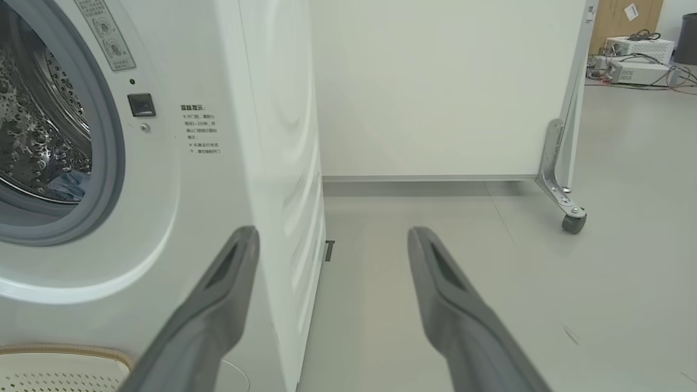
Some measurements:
**Question:** Report the depth value at point column 501, row 102.
[A] 1.48 m
[B] 3.38 m
[C] 2.23 m
[D] 0.98 m
**Answer:** [D]

**Question:** What's the distance from my viewpoint to point column 8, row 276?
[A] 0.96 m
[B] 1.99 m
[C] 0.46 m
[D] 0.22 m
**Answer:** [C]

**Question:** So how far away from us is point column 177, row 85 in this picture?
[A] 0.31 m
[B] 0.18 m
**Answer:** [A]

